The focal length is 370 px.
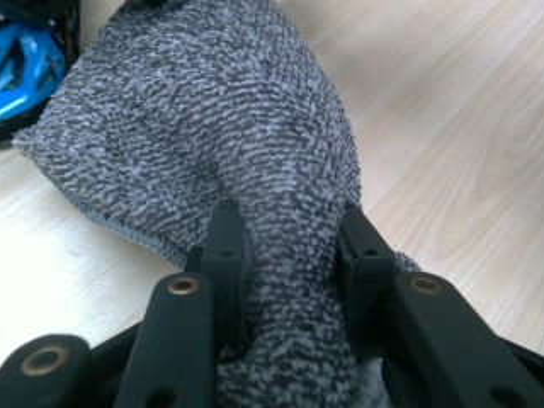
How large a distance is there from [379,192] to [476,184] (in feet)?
0.200

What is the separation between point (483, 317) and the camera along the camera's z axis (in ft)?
0.593

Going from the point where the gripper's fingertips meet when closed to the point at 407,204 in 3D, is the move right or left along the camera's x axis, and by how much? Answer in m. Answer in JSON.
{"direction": "right", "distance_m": 0.064}

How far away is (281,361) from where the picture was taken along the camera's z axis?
0.072 metres

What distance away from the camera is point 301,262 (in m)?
0.080

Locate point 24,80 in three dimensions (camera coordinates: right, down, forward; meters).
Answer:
(-0.090, -0.045, 0.128)

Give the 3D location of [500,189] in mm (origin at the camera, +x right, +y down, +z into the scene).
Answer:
(124, -8, 207)

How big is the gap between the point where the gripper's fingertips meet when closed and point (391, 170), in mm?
97

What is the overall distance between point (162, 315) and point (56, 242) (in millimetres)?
95

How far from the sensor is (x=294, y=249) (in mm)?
81

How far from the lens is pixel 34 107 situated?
131mm

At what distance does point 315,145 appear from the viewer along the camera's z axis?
0.091 metres

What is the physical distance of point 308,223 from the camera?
8.3 cm

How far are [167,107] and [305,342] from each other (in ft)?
0.212

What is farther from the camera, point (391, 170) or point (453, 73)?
point (453, 73)

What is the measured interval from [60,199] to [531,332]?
223mm

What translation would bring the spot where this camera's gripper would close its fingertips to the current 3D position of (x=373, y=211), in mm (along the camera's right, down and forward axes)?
(45, -4, 64)

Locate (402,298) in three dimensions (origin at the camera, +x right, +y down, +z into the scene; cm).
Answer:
(2.3, 1.7, 6.7)

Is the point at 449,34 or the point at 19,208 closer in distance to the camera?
the point at 19,208

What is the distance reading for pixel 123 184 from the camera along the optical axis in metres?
0.091

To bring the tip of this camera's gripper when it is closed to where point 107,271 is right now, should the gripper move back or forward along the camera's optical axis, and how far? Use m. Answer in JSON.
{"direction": "forward", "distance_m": 0.021}

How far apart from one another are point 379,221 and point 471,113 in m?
0.097

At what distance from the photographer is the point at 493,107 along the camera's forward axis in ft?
0.739

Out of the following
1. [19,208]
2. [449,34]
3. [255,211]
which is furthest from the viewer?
[449,34]

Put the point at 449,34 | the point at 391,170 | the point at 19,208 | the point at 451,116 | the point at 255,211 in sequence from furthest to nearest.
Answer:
the point at 449,34, the point at 451,116, the point at 391,170, the point at 19,208, the point at 255,211

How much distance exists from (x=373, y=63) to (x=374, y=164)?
0.199 feet

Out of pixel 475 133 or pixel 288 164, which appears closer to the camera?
pixel 288 164
